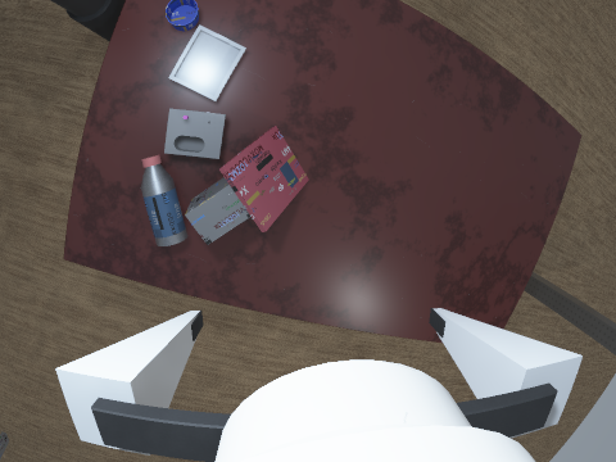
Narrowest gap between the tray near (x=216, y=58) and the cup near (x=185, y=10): 0.3 inches
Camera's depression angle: 68°
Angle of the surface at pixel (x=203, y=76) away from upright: 90°
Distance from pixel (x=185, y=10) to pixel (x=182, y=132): 8.2 inches
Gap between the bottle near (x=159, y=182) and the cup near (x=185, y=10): 8.0 inches
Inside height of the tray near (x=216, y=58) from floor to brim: 0.5 inches
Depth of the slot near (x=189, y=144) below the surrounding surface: 1.2 inches
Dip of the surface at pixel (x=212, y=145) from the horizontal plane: 0°
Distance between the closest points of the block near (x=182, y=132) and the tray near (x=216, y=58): 0.7 inches
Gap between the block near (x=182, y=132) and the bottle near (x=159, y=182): 0.4 inches
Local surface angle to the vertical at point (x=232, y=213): 90°
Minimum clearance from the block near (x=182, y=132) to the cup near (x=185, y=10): 5.1 inches
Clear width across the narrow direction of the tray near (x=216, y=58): 2.9 inches
